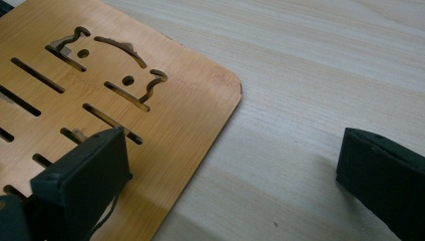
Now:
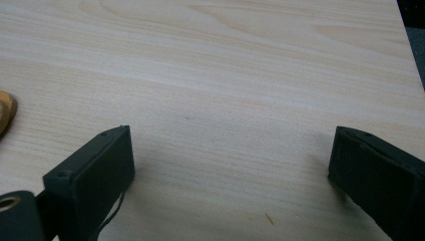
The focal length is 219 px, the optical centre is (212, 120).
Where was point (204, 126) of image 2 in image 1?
[361, 107]
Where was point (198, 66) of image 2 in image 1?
[351, 52]
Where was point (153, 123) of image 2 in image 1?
[308, 95]
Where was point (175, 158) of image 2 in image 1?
[332, 130]
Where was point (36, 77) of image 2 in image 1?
[199, 41]
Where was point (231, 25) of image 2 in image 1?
[385, 16]
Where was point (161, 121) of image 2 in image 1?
[316, 95]
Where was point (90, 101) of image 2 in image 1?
[248, 68]
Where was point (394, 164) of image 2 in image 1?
on the gripper
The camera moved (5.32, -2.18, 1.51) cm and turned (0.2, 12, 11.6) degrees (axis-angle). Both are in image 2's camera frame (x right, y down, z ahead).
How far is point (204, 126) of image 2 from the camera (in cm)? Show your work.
In image 1: (361, 107)
Lens distortion: small
Corrected for the turn = (361, 107) rotated by (-0.2, -12, -11.6) degrees = (297, 87)
Parallax in x = 297 - 204 = 93 px
Pixels from centre = 297 - 212 = 85 px
Depth = (focal length × move right - pixels from centre × move ahead) / parallax = (219 × 5.32 - 85 × 1.51) / 93 = (1165.08 - 128.35) / 93 = 1036.73 / 93 = 11.1 cm
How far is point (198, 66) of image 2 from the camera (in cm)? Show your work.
In image 1: (351, 52)
Lens distortion: small
Corrected for the turn = (351, 52) rotated by (-0.2, -12, -11.6) degrees = (279, 39)
Parallax in x = 279 - 198 = 81 px
Pixels from centre = 279 - 212 = 67 px
Depth = (focal length × move right - pixels from centre × move ahead) / parallax = (219 × 5.32 - 67 × 1.51) / 81 = (1165.08 - 101.17) / 81 = 1063.91 / 81 = 13.1 cm
